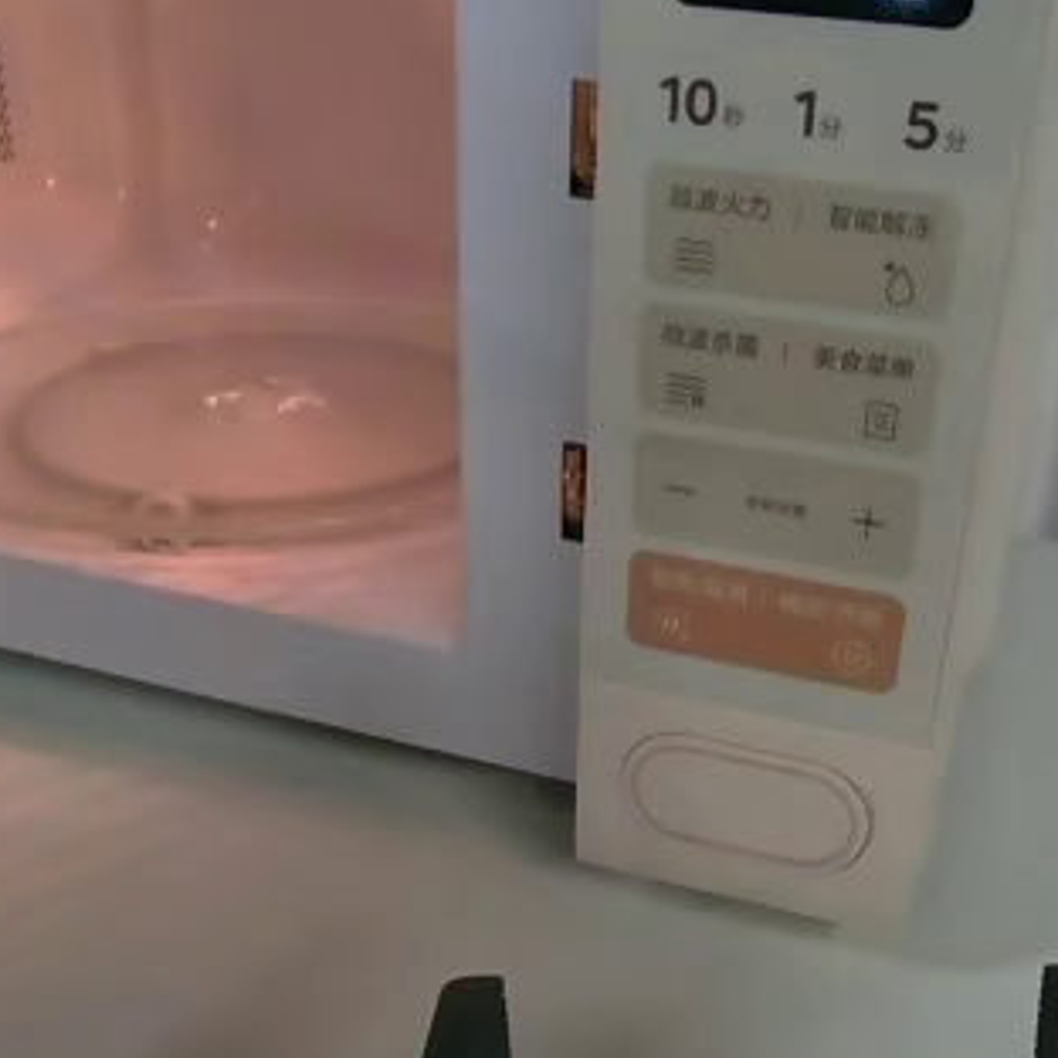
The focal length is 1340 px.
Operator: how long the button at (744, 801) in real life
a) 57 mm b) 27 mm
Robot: a
